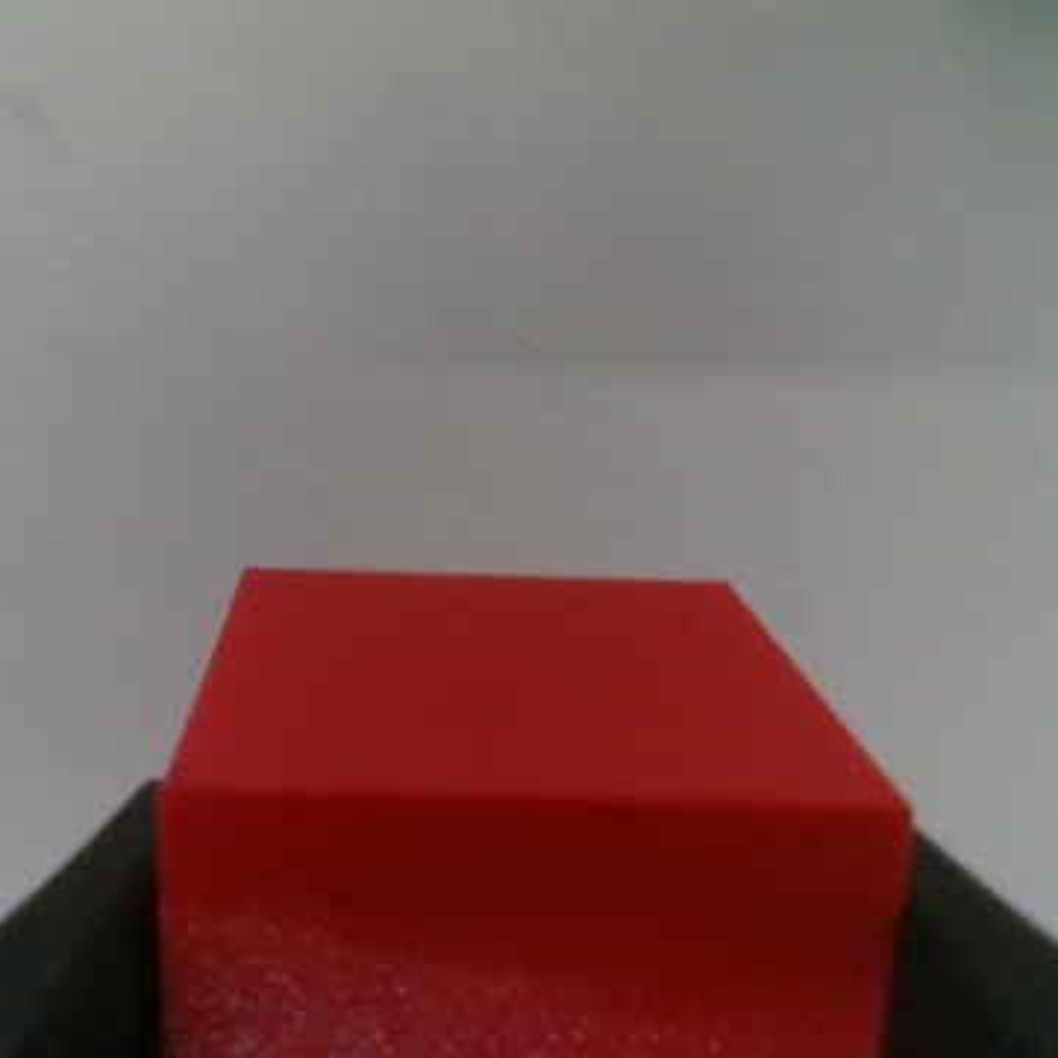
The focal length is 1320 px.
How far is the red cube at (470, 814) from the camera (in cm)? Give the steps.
Real span ≈ 5.0 cm
Endpoints: (160, 814), (909, 814)
Apparent span = 909 - 160 = 749 px
Distance from the camera = focal length * real span / apparent span = 1320 * 5.0 / 749 = 8.8 cm
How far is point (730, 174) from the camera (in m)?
0.199
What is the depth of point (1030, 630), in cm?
21.5
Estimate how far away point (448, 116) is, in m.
0.194
